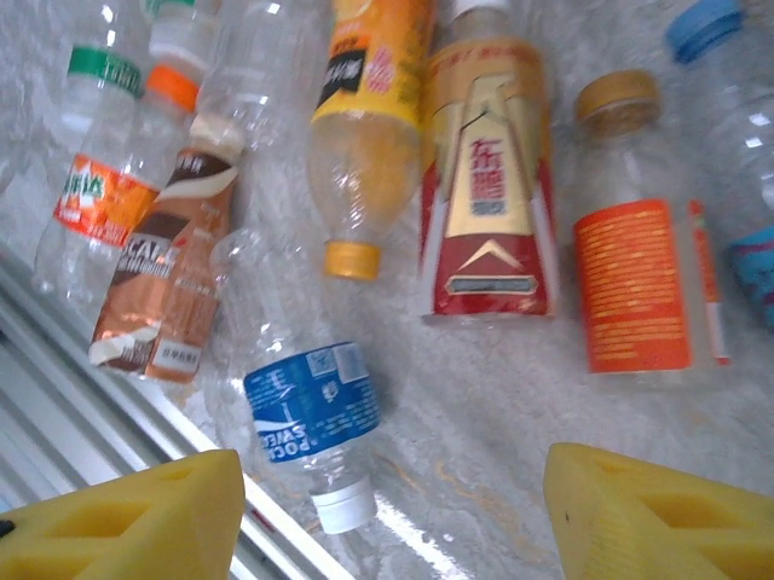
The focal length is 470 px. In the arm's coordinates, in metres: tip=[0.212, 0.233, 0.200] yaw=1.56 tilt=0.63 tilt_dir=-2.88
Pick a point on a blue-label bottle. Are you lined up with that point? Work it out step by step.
Blue-label bottle: at (308, 405)
Where the gripper would land if lowered vertically: (453, 403)
Gap right in the picture ≈ -0.063 m
Gap up in the picture ≈ 0.003 m
Picture right, in the arm's axes = (cos(yaw), sin(yaw)) = (cos(1.56), sin(1.56)) = (0.011, 1.000)
Picture up, in the arm's axes = (-sin(yaw), cos(yaw)) = (-1.000, 0.011)
Move = gap right × picture right + gap up × picture up = -0.063 × (0.011, 1.000) + 0.003 × (-1.000, 0.011) = (-0.004, -0.063) m
New position = tip + move = (0.212, 0.233) + (-0.004, -0.063) = (0.208, 0.170) m
Distance to move = √((-0.004)² + (-0.063)²) = 0.063 m
Lined up (within 0.02 m)? 0.063 ≥ 0.02, so no
